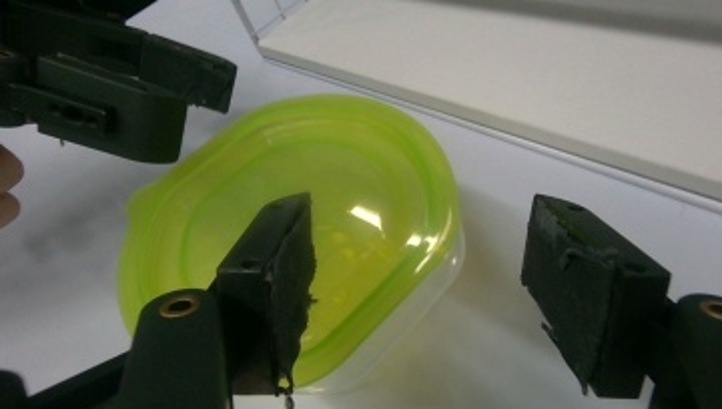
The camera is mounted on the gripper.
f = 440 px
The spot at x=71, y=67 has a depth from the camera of 13 centimeters.
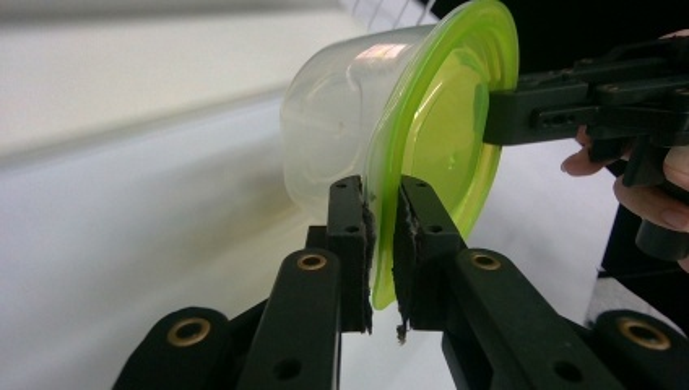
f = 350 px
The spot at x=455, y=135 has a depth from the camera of 15 centimeters.
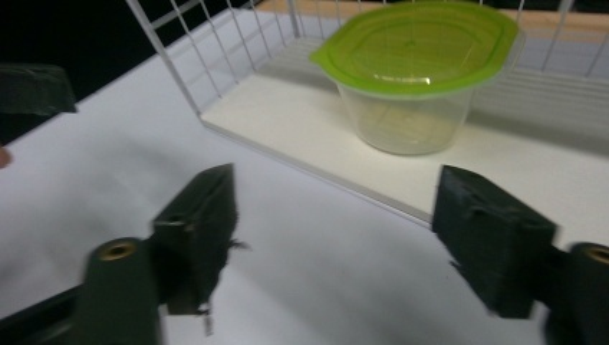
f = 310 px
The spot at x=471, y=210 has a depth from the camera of 7 centimeters.
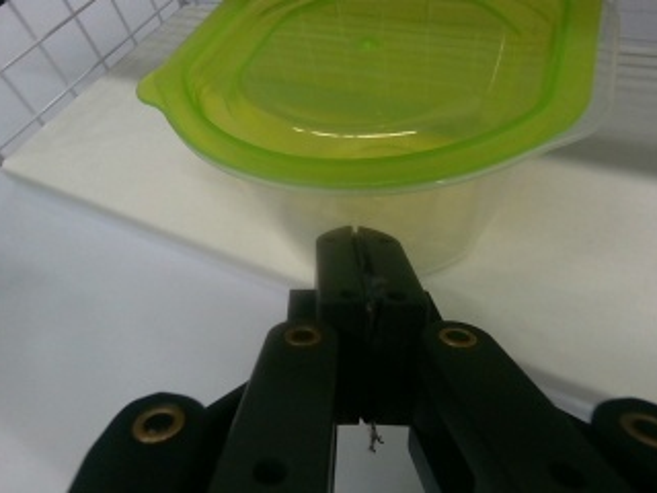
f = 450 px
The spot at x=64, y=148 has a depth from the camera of 21 centimeters.
